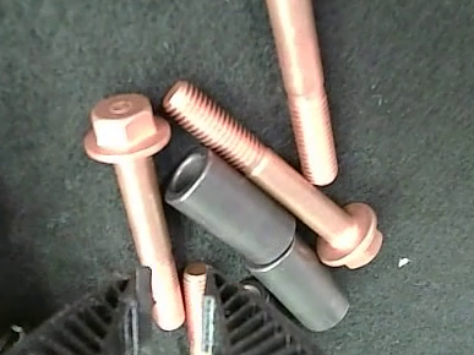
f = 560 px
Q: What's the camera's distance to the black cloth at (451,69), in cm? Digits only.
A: 16.7
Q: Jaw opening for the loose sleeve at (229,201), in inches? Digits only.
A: 0.8
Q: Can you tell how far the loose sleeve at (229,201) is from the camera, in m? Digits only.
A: 0.162
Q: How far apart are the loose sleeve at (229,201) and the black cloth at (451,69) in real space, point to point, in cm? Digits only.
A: 7.7
